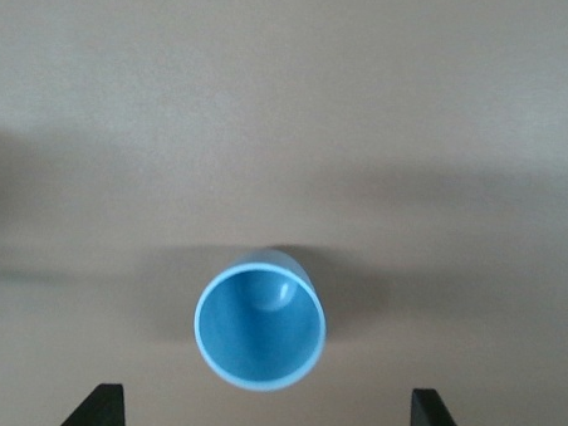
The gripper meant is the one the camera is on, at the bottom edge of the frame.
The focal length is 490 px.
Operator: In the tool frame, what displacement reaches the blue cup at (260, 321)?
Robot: left 2.1 centimeters, then down 2.8 centimeters, then forward 22.2 centimeters
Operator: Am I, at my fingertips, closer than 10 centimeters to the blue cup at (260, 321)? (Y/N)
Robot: N
